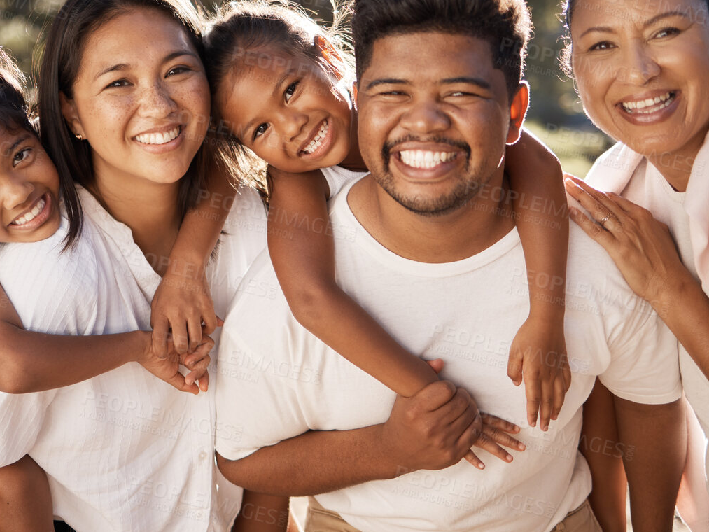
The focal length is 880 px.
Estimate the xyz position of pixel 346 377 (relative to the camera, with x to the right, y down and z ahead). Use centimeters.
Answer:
(-2, 30, 237)

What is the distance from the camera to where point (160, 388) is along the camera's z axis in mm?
2452

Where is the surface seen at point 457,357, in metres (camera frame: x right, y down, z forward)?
(0.26, 0.24, 2.36)

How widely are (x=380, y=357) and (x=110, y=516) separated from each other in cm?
90

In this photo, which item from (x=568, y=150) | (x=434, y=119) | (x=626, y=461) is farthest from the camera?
(x=568, y=150)

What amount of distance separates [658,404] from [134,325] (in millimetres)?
1447

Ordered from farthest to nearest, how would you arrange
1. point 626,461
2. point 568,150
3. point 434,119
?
point 568,150 > point 626,461 > point 434,119

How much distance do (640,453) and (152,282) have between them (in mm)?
1445

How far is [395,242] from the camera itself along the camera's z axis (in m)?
2.37

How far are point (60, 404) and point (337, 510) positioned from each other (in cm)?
82

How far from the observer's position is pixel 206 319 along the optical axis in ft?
7.79

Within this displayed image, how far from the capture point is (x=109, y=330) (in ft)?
7.71

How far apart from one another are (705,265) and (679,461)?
639 millimetres

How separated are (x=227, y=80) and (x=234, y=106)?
0.09 meters

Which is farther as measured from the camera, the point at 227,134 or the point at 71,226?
the point at 227,134

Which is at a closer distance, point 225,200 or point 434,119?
point 434,119

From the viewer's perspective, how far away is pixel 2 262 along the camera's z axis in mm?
2284

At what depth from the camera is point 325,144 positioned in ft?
8.65

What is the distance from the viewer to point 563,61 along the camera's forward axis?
106 inches

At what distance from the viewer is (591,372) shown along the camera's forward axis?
241 cm

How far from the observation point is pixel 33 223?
7.52 ft

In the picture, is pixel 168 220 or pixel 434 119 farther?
pixel 168 220

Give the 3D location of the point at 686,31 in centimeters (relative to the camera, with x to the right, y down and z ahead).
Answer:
(80, -57, 226)
